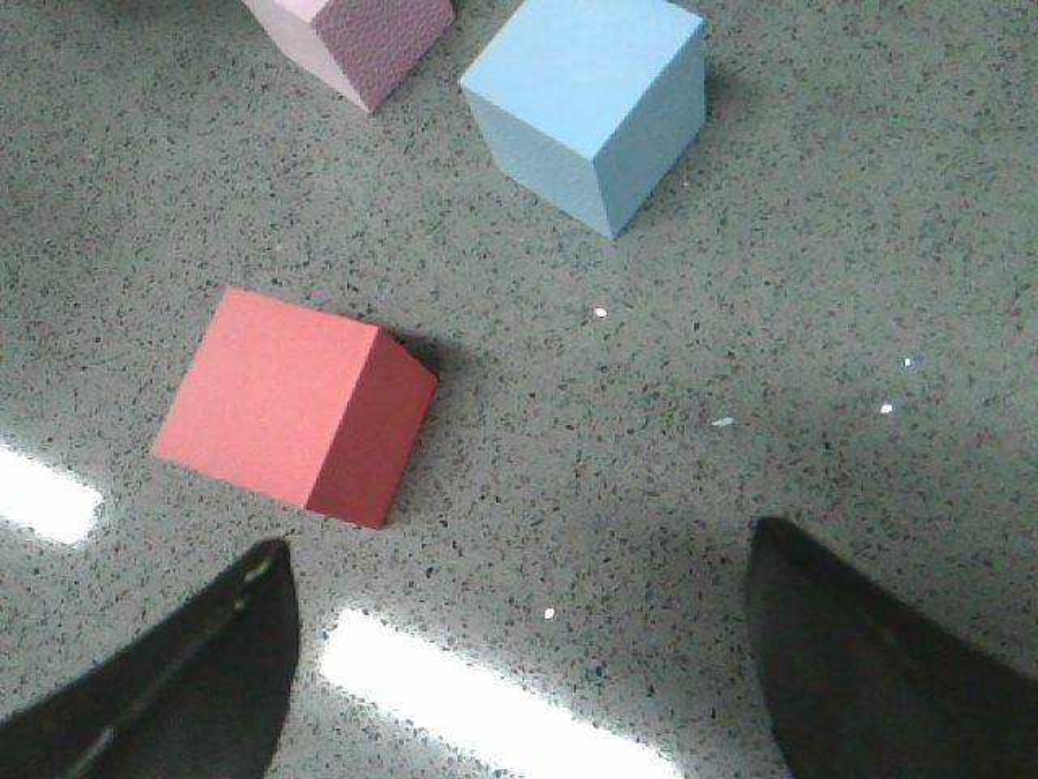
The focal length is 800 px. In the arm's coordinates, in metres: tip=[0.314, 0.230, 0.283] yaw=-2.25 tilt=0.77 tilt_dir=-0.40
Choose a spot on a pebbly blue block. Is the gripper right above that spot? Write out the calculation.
Pebbly blue block: at (586, 93)
Spot straight below the gripper: (660, 641)
Offset right in the image: about -0.004 m
Offset up in the image: about 0.167 m
Image right, in the arm's axes = (cos(yaw), sin(yaw)) = (cos(-2.25), sin(-2.25)) = (-0.628, -0.778)
Image up, in the arm's axes = (-sin(yaw), cos(yaw)) = (0.778, -0.628)
Move = offset right * image right + offset up * image up = -0.004 * (-0.628, -0.778) + 0.167 * (0.778, -0.628) = (0.132, -0.102) m
Goal = tip + move = (0.314, 0.230) + (0.132, -0.102) = (0.446, 0.128) m
Distance to move = sqrt(0.132^2 + (-0.102)^2) = 0.167 m
Lined up (within 0.02 m)? 0.167 >= 0.02, so no
